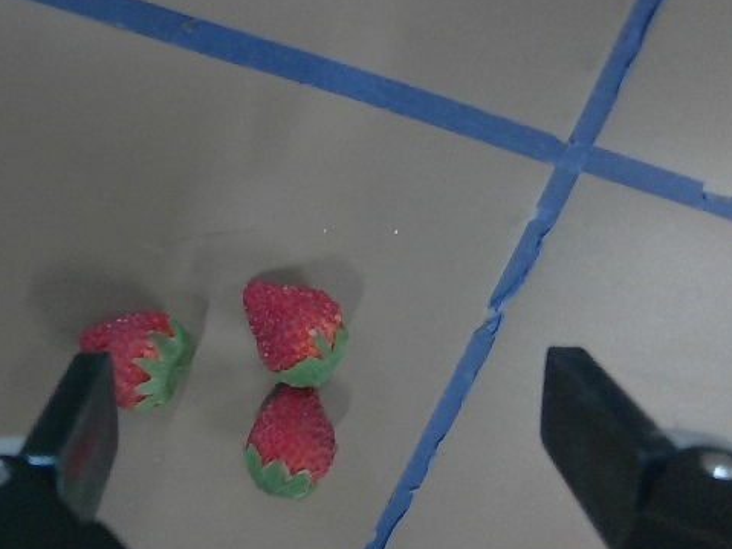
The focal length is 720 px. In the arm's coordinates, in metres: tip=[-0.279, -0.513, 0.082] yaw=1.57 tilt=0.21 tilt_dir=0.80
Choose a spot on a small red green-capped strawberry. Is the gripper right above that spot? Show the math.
Small red green-capped strawberry: at (148, 344)
Going straight down, the gripper lands at: (275, 222)
Gap right in the image ≈ -0.043 m
Gap up in the image ≈ -0.028 m
Image right, in the arm's axes = (cos(yaw), sin(yaw)) = (cos(1.57), sin(1.57)) = (0.001, 1.000)
Image up, in the arm's axes = (-sin(yaw), cos(yaw)) = (-1.000, 0.001)
Move = gap right × image right + gap up × image up = -0.043 × (0.001, 1.000) + (-0.028) × (-1.000, 0.001) = (0.028, -0.043) m
Target = tip + move = (-0.279, -0.513) + (0.028, -0.043) = (-0.251, -0.556) m
Distance to move = √(0.028² + (-0.043)²) = 0.051 m
Lined up (within 0.02 m)? 0.051 ≥ 0.02, so no
